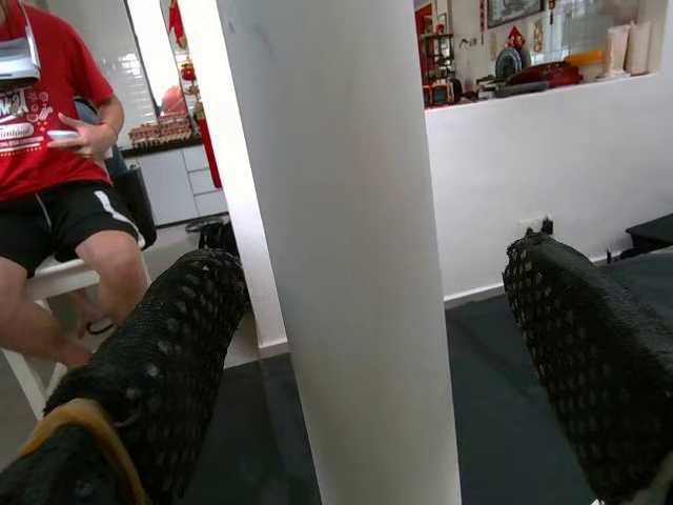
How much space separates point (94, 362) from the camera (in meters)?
0.063

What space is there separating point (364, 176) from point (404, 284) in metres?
0.021

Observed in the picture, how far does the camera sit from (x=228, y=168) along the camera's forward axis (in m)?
1.118

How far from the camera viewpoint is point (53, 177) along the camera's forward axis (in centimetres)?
105.5

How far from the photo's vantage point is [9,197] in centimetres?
102.3

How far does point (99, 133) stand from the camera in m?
1.132

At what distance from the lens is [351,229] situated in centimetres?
7.4

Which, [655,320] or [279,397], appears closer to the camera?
[655,320]

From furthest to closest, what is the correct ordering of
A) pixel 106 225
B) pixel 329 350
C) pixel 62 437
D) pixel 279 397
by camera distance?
pixel 106 225, pixel 279 397, pixel 329 350, pixel 62 437

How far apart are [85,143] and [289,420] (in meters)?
1.076

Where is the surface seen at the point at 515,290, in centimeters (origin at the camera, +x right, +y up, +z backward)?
(3.9, -0.9, -9.4)

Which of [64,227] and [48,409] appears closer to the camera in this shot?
[48,409]

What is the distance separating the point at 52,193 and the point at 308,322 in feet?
3.953

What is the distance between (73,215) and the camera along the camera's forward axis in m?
1.006

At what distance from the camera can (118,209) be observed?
1.033 meters

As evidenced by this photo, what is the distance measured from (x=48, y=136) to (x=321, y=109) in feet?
4.082

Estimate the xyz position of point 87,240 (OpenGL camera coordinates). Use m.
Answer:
(-0.579, 0.020, -0.975)

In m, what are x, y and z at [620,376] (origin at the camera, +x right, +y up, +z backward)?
(0.040, -0.018, -0.061)

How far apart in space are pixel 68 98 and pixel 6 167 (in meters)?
0.236

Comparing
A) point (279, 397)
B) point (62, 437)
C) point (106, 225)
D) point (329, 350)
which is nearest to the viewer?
point (62, 437)

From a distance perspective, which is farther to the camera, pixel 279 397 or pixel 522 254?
pixel 279 397

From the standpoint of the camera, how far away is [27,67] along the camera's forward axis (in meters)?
1.014

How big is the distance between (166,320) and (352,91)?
0.049m
